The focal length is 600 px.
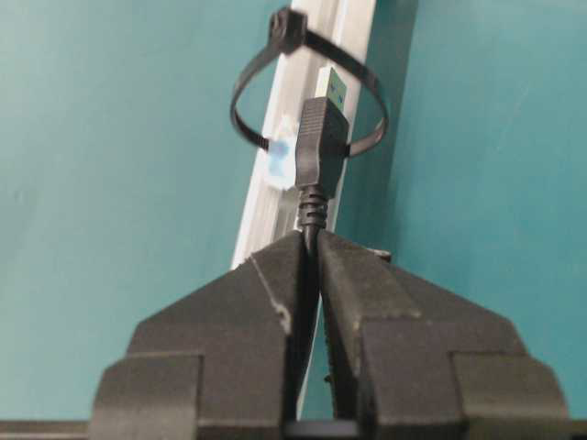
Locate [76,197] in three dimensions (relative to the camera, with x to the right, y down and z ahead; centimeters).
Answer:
(-7.6, -1.1, 21.2)

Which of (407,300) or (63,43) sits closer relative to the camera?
(407,300)

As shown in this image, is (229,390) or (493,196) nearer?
(229,390)

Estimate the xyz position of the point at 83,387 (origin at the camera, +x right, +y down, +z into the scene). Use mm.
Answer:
(-67, 52, 194)

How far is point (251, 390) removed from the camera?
0.076 meters

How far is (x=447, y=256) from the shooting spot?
22.2cm

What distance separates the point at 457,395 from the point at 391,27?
20.0cm

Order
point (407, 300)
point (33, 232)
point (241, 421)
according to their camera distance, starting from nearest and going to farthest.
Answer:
point (241, 421)
point (407, 300)
point (33, 232)

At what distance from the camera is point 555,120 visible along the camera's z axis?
9.60 inches

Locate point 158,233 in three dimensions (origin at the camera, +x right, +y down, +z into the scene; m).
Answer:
(-0.047, 0.002, 0.212)

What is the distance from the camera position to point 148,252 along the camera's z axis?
20.9 cm

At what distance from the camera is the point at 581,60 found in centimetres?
25.3

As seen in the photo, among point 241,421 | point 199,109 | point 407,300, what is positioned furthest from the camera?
point 199,109

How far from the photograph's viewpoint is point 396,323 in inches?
3.57

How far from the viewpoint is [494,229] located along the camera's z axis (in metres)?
0.228

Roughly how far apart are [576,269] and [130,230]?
0.547ft

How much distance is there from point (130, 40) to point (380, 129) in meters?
0.120

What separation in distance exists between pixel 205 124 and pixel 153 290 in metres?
0.066

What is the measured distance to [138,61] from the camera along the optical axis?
0.230 meters

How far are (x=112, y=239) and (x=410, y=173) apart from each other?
0.113 m

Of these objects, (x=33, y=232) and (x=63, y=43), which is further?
(x=63, y=43)

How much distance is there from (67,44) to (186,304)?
0.558 ft

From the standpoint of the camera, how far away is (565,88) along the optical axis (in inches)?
9.79
